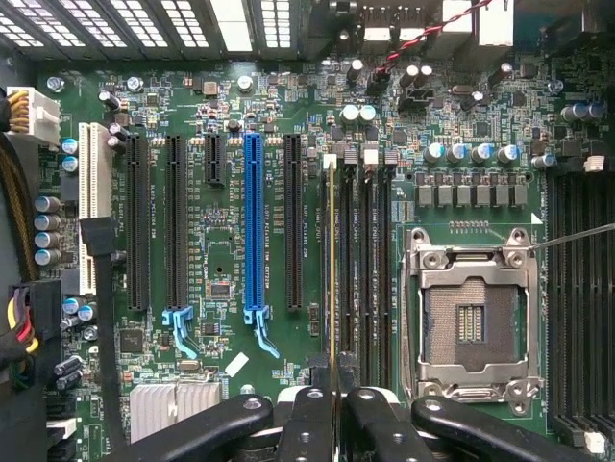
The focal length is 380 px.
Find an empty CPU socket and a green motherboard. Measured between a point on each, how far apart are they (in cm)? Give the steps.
Empty CPU socket: pixel (471, 322), depth ≈ 20.5 cm
Green motherboard: pixel (217, 241), depth ≈ 20.4 cm
Difference across the image ≈ 14.5 cm
Depth difference = 20.5 - 20.4 = 0.1 cm
Total distance = √(difference across the image² + depth difference²) = √(14.5² + 0.1²) = 14.5 cm
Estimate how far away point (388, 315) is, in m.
0.203
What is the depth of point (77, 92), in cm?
20.1
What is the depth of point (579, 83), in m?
0.211
